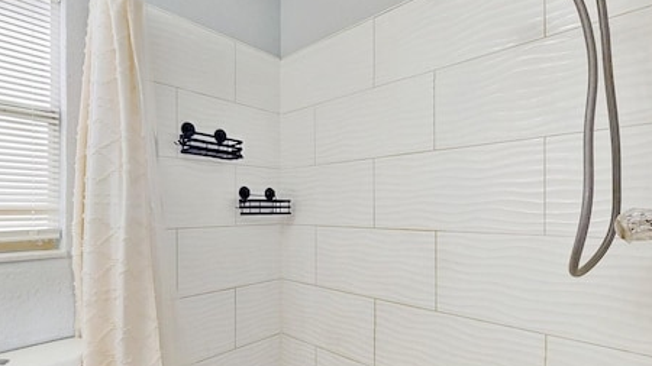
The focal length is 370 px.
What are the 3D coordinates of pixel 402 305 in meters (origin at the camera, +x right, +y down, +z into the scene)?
(0.26, 0.43, 1.29)

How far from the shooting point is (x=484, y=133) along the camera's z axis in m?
1.14

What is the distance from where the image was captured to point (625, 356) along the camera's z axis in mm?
912

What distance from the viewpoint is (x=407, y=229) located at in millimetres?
1294

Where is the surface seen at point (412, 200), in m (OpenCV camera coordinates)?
(0.29, 0.06, 1.29)

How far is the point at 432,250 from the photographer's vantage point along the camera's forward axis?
4.03ft

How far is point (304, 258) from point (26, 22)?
1.26m

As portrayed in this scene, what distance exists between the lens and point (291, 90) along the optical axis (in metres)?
1.70

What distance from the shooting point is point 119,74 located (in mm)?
941

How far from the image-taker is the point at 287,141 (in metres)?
1.71

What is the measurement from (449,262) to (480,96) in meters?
0.51

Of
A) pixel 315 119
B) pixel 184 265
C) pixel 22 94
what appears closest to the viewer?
pixel 22 94

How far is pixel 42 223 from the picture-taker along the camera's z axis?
41.5 inches

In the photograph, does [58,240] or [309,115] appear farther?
[309,115]

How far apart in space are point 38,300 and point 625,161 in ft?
5.23

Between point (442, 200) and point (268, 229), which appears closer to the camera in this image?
point (442, 200)

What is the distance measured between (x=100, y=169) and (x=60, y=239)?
37 cm

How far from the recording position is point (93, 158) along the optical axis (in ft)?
2.97

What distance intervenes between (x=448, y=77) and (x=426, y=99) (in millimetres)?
90

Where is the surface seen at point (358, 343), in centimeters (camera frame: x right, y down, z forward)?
(12, 62, 140)

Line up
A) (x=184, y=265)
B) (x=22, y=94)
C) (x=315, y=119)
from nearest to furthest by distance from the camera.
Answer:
(x=22, y=94)
(x=184, y=265)
(x=315, y=119)

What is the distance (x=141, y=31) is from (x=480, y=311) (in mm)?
1260
